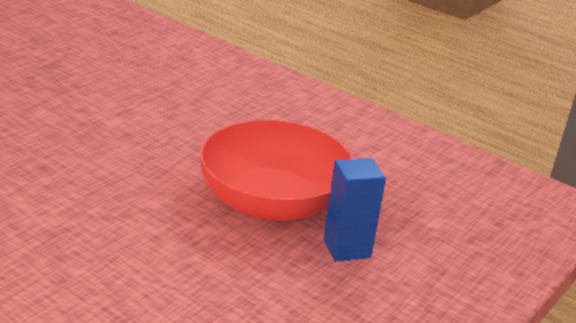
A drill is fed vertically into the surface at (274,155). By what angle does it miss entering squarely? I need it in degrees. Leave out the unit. 40
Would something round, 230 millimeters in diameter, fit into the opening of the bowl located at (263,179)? Nope.
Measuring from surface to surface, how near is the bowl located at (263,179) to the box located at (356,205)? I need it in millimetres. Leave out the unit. 8
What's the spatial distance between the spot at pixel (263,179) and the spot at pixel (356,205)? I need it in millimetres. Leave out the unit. 147
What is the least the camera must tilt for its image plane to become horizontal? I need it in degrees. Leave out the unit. 59
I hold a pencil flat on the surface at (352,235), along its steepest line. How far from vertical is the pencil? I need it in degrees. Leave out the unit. 0
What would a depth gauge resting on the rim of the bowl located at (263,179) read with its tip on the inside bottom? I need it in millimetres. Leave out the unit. 39
